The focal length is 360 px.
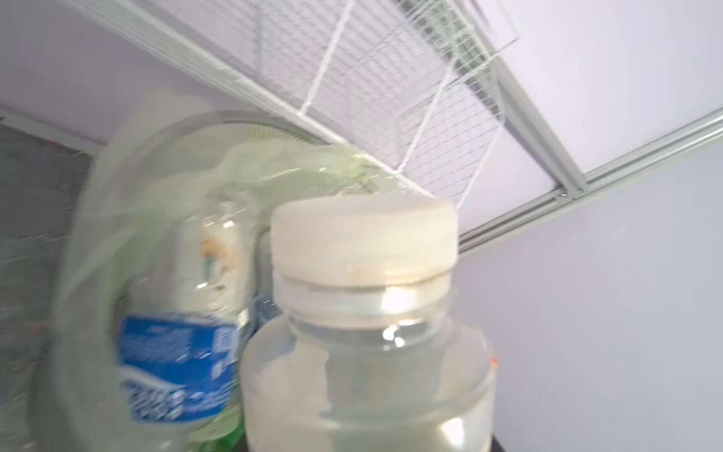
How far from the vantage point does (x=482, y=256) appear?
815 millimetres

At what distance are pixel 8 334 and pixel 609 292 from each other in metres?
0.830

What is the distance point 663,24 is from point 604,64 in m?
0.064

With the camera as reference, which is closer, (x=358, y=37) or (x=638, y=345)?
(x=358, y=37)

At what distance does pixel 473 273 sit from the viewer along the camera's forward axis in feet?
2.678

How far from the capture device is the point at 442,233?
0.238 ft

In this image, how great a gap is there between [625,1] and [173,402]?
1.790ft

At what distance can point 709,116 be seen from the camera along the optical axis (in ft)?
1.925

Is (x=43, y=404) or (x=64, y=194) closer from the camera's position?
(x=43, y=404)

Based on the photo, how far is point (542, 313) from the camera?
70.4 centimetres

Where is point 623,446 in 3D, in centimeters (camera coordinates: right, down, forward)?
(43.1, 34.1, 57.4)

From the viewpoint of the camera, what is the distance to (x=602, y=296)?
64.6 cm

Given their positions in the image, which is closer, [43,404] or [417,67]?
[43,404]

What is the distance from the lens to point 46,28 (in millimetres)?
351

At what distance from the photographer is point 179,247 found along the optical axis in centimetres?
19.0

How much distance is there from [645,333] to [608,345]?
5.6cm

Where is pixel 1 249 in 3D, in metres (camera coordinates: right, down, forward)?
(-0.343, 0.022, 0.339)

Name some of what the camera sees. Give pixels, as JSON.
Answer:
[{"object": "white-capped bottle", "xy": [367, 402]}]
